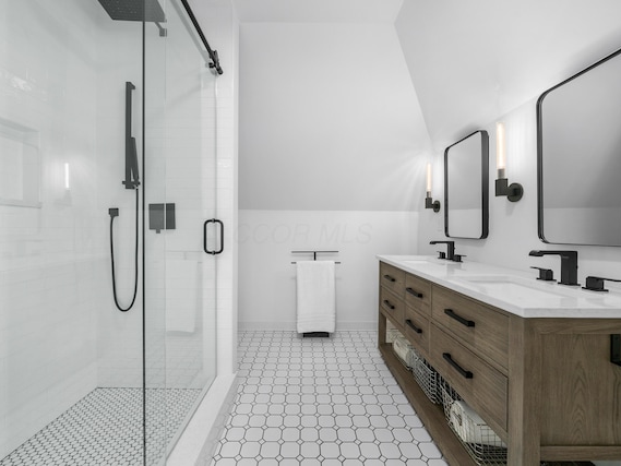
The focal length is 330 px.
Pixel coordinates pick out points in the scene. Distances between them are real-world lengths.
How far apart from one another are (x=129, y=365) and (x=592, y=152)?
7.06ft

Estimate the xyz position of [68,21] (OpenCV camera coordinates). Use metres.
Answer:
(-1.22, -1.06, 1.62)

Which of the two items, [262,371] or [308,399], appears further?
[262,371]

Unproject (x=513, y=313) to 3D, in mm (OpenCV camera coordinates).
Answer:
(615, 245, 1018)

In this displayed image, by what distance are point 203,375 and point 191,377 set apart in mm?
208

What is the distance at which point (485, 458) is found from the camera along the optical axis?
4.56ft

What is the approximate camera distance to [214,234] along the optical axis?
2.17 meters

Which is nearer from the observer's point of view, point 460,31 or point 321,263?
point 460,31

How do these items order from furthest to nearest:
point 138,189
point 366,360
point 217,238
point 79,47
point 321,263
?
point 321,263
point 366,360
point 217,238
point 79,47
point 138,189

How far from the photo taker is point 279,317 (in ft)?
11.2

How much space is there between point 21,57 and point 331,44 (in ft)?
6.14

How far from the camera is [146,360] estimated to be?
4.09 ft

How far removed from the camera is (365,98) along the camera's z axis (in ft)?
8.89

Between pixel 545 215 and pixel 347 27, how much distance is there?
1827 millimetres

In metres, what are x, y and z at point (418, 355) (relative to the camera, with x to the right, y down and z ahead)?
(0.70, 0.80, 2.16)

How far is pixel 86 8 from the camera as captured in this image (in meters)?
1.68

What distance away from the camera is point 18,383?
139 centimetres

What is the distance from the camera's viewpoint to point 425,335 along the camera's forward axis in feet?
5.79

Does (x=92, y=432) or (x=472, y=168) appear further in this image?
(x=472, y=168)

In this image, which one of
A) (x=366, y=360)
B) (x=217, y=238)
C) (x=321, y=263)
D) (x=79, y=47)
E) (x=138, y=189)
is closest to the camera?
(x=138, y=189)

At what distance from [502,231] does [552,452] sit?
123cm

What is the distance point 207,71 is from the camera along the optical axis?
2084 mm

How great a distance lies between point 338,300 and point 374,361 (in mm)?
880
